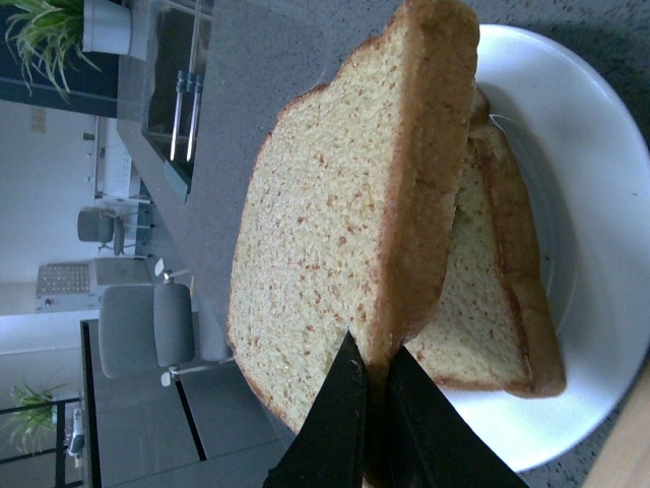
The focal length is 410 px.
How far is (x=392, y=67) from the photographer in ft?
0.298

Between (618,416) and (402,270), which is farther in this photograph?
(618,416)

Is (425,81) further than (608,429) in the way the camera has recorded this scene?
No

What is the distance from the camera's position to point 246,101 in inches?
18.28

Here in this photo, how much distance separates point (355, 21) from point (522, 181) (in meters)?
0.190

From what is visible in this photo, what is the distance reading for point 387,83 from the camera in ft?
0.302

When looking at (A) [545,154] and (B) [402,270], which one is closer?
(B) [402,270]

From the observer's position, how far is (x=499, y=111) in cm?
17.2

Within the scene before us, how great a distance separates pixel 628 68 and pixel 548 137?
3.1 cm

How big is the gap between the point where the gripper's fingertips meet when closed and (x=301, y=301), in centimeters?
3.1

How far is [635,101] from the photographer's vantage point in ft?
0.441

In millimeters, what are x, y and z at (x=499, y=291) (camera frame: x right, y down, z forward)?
(61, 15, 141)

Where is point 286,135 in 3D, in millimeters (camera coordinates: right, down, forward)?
(-16, -46, 165)

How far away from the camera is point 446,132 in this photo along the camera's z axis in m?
0.086

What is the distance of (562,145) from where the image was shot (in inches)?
5.92

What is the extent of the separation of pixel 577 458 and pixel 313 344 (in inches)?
4.63

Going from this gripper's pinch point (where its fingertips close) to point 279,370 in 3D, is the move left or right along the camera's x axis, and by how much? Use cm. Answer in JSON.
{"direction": "left", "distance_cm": 2.3}

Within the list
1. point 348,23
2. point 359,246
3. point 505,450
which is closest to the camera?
point 359,246

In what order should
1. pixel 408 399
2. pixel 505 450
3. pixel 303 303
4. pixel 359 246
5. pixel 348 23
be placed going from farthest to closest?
pixel 348 23 > pixel 505 450 > pixel 303 303 > pixel 359 246 > pixel 408 399

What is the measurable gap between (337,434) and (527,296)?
10.0cm

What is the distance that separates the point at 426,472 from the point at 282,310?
3.38 inches

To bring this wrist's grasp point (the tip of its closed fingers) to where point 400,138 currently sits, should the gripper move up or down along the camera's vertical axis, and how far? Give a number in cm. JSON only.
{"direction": "up", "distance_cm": 4.6}

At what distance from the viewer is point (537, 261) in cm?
14.6

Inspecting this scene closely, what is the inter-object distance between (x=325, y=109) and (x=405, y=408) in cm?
9.4

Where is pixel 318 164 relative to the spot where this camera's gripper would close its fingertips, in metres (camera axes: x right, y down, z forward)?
(-0.010, -0.050, 0.029)

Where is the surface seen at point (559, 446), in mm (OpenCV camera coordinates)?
(88, 74, 151)

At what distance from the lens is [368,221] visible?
0.092 metres
